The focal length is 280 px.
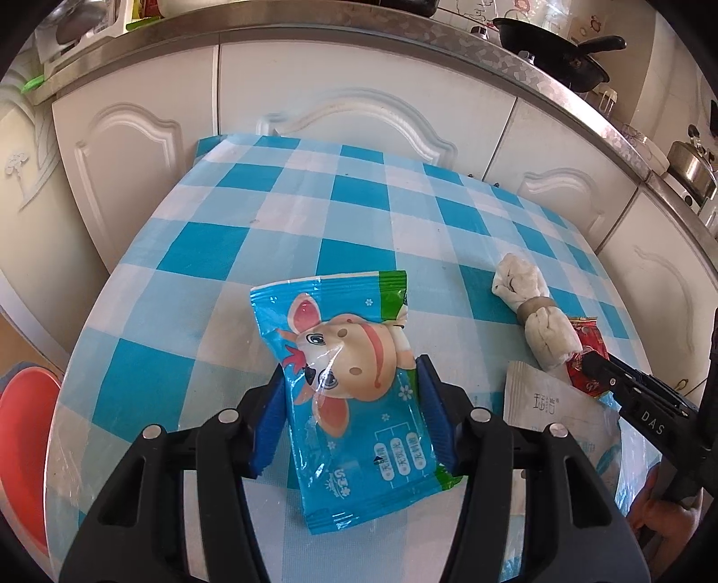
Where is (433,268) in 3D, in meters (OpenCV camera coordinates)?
(0.061, -0.019, 0.208)

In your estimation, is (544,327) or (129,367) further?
(544,327)

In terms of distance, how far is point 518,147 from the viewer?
32.8cm

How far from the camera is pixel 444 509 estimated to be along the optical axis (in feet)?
0.325

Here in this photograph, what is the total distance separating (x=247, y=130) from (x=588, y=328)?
0.463m

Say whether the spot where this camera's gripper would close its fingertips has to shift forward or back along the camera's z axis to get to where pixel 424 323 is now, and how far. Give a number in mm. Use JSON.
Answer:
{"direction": "forward", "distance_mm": 41}

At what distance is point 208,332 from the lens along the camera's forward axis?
0.449 feet

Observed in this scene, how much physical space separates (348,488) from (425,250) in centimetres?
18.3

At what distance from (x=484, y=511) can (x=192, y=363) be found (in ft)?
0.461

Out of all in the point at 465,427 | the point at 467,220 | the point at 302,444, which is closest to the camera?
the point at 465,427

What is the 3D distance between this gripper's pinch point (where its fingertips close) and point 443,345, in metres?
0.064

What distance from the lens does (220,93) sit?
10.40 inches

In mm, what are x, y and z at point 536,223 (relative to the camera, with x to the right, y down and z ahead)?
(262, -100, 326)

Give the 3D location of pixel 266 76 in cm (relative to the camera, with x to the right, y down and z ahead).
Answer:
(-11.2, -27.6, 25.7)

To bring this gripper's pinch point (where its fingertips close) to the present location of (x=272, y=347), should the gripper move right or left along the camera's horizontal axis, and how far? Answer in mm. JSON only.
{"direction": "left", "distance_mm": 35}

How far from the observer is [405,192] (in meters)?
0.278

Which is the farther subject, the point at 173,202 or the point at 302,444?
the point at 173,202

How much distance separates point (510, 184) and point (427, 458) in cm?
44.4

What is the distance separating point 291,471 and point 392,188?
27.0 cm

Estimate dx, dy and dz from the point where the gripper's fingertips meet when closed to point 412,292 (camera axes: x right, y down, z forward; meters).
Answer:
(0.040, -0.035, 0.056)

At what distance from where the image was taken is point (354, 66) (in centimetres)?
25.5

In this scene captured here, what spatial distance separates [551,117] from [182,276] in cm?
50.3

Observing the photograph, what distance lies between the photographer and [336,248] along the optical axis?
19.9cm

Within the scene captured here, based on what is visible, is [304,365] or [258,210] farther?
[258,210]

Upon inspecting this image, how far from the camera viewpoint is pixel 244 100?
0.913ft

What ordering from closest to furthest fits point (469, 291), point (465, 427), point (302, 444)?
1. point (465, 427)
2. point (302, 444)
3. point (469, 291)

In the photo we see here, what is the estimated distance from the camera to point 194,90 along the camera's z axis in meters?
0.251
